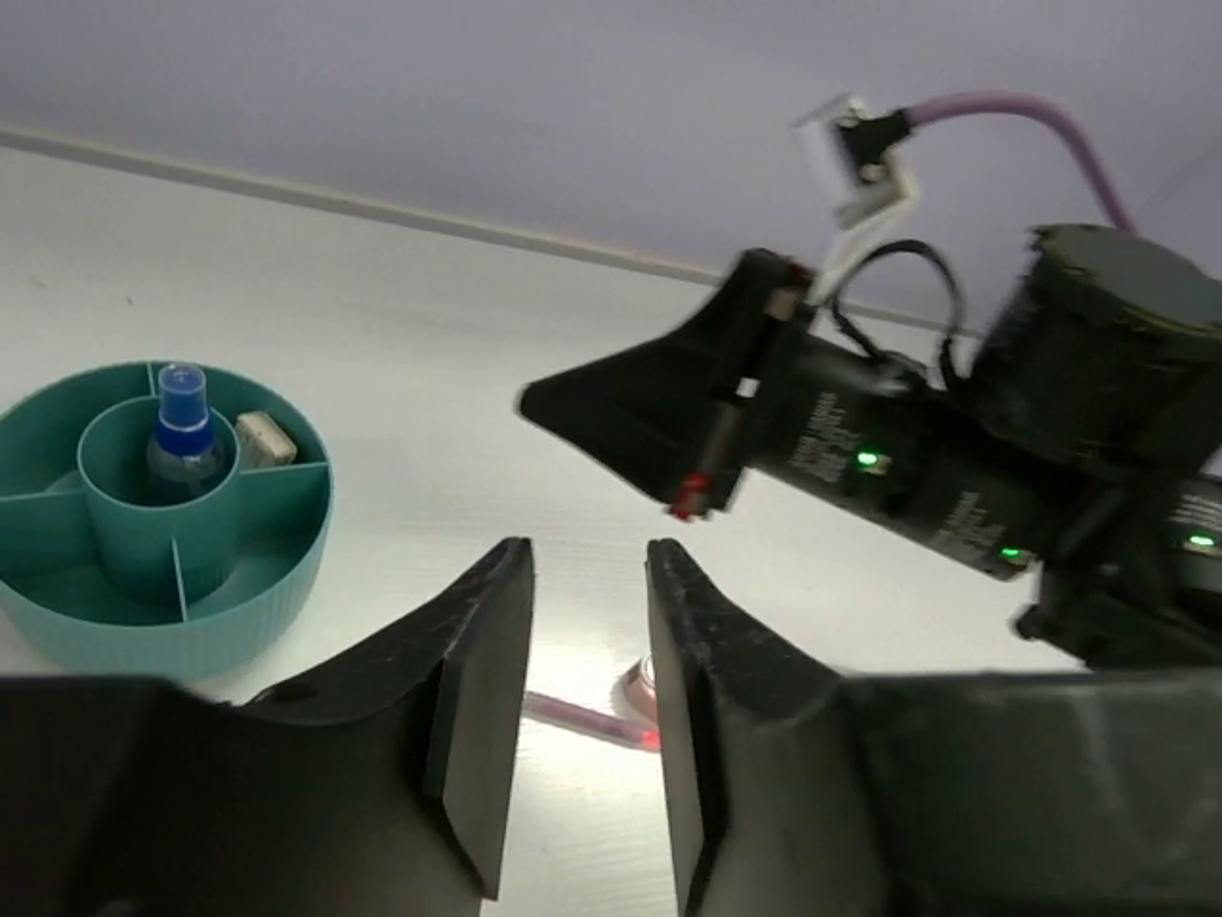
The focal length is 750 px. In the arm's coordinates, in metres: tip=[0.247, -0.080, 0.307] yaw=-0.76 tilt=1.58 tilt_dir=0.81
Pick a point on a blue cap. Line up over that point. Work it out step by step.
Blue cap: at (184, 419)
Where the gripper would land: (381, 861)
Offset right in the picture ~ -0.124 m
Offset up in the picture ~ 0.128 m
Picture right, in the arm's axes = (cos(yaw), sin(yaw)) = (cos(-0.76), sin(-0.76)) = (0.725, -0.689)
Picture up, in the arm's axes = (-sin(yaw), cos(yaw)) = (0.689, 0.725)
Move = offset right * picture right + offset up * picture up = -0.124 * (0.725, -0.689) + 0.128 * (0.689, 0.725) = (-0.002, 0.178) m
Target = tip + move = (0.247, -0.080) + (-0.002, 0.178) = (0.245, 0.098) m
Distance to move = sqrt((-0.002)**2 + 0.178**2) = 0.178 m
Already lined up (within 0.02 m)? 0.178 >= 0.02, so no
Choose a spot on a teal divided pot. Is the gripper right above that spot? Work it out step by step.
Teal divided pot: at (117, 581)
Where the gripper would land: (381, 861)
Offset right in the picture ~ -0.149 m
Offset up in the picture ~ 0.100 m
Picture right, in the arm's axes = (cos(yaw), sin(yaw)) = (cos(-0.76), sin(-0.76)) = (0.725, -0.689)
Picture up, in the arm's axes = (-sin(yaw), cos(yaw)) = (0.689, 0.725)
Move = offset right * picture right + offset up * picture up = -0.149 * (0.725, -0.689) + 0.100 * (0.689, 0.725) = (-0.039, 0.175) m
Target = tip + move = (0.247, -0.080) + (-0.039, 0.175) = (0.208, 0.095) m
Distance to move = sqrt((-0.039)**2 + 0.175**2) = 0.179 m
Lined up (within 0.02 m)? 0.179 >= 0.02, so no
